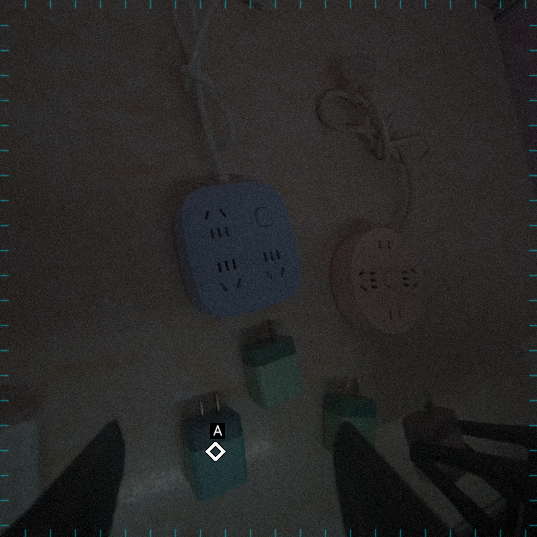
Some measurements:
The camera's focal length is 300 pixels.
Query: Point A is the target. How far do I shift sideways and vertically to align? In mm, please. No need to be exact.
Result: Left: 6 millimetres and down: 114 millimetres.
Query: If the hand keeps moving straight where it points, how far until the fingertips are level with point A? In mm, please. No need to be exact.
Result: 73 millimetres.
